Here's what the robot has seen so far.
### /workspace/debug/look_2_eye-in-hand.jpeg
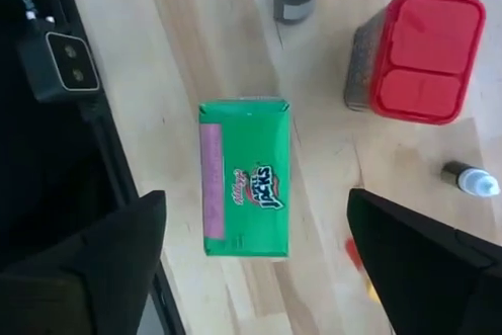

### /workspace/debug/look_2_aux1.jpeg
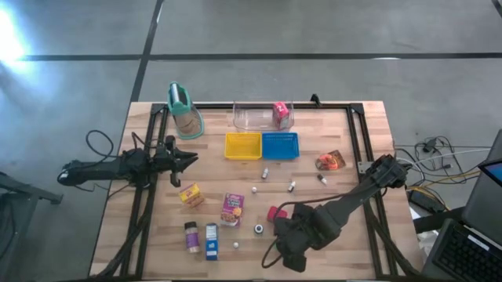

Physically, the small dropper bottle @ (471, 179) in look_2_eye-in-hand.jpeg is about 0.043 metres in length.
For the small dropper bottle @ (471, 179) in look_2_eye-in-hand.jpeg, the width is 0.018 metres.
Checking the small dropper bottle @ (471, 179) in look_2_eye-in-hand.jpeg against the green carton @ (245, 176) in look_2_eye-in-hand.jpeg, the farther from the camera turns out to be the small dropper bottle.
